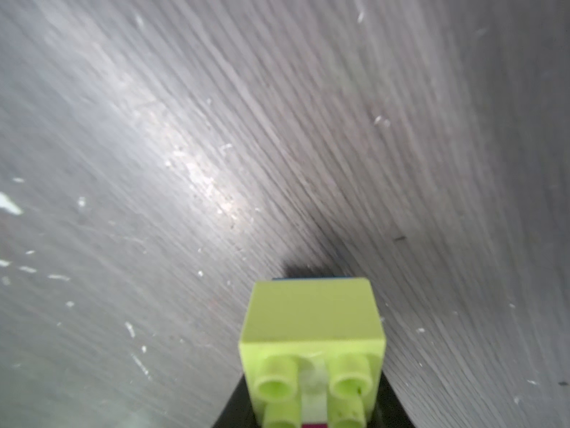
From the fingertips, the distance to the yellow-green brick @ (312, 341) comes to 4.4 cm.
